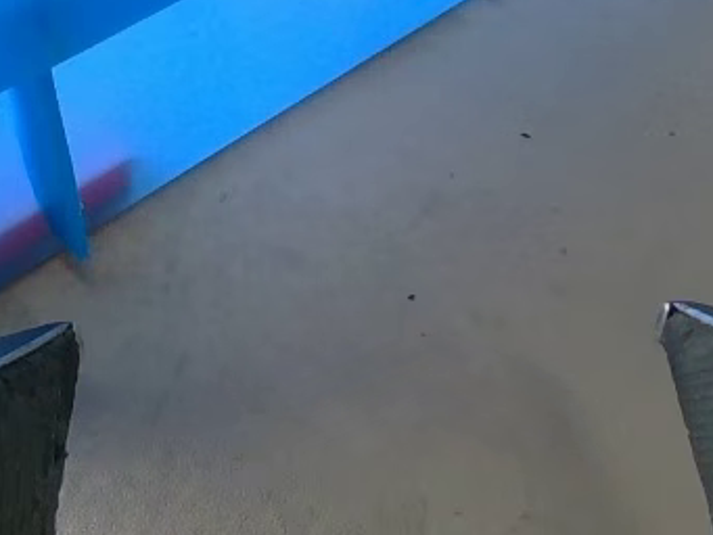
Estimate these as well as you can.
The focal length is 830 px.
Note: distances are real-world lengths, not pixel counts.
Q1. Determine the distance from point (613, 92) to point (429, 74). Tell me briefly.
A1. About 3.8 centimeters apart.

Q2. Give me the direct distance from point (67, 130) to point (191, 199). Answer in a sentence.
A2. They're about 2.8 centimeters apart.

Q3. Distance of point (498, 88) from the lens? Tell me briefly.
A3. Depth: 17.2 centimeters.

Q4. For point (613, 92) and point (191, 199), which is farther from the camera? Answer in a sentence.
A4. That would be point (613, 92).

